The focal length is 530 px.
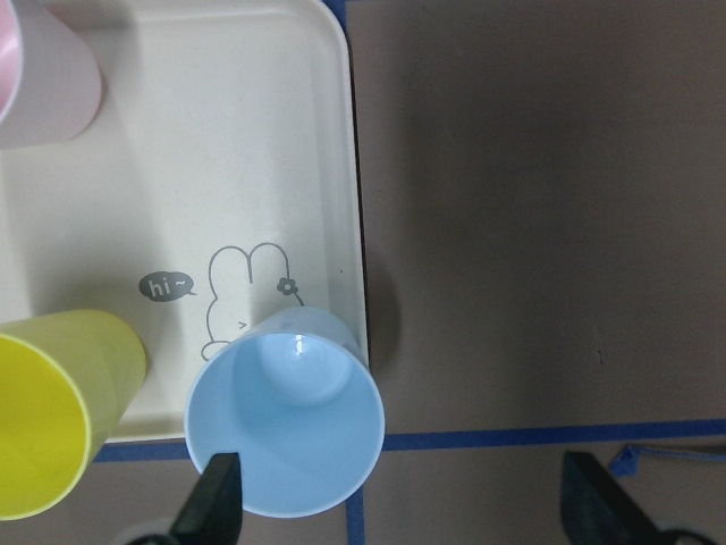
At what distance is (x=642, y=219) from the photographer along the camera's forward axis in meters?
0.278

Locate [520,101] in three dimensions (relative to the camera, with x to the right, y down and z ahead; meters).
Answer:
(0.078, -0.088, 0.266)

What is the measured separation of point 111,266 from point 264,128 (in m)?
0.107

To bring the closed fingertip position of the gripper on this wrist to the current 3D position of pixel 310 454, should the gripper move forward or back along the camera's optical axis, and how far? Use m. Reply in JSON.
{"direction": "forward", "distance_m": 0.081}

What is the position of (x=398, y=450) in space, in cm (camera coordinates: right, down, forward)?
(1.9, 10.0, 29.9)

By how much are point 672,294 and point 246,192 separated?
0.769ft

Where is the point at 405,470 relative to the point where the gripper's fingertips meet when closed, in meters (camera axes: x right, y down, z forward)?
(0.010, 0.055, 0.141)

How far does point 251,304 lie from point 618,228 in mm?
199

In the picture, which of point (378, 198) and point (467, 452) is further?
point (467, 452)

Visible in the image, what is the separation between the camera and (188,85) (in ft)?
0.853

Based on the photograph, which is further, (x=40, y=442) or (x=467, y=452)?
(x=467, y=452)

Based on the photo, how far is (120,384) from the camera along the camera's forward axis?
0.237 m

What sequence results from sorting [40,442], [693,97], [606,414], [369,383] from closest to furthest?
1. [369,383]
2. [40,442]
3. [693,97]
4. [606,414]

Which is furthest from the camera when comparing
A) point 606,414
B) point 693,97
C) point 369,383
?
point 606,414

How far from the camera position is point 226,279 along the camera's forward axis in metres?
0.277

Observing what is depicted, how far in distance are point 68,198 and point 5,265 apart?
50 millimetres

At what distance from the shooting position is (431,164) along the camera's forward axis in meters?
0.271

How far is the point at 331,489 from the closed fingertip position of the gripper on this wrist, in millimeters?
68

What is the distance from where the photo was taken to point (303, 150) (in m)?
0.266

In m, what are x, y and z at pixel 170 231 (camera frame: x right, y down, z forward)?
(-0.101, -0.023, 0.272)

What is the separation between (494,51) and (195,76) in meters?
0.148

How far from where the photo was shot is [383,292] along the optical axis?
0.283m

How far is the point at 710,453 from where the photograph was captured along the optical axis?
0.995 feet

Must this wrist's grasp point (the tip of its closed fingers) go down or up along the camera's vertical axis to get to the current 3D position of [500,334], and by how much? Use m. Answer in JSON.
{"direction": "up", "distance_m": 0.025}

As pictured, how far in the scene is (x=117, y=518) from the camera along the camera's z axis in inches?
11.87

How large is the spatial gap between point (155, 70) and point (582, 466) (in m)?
0.250

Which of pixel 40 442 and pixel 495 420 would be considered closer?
pixel 40 442
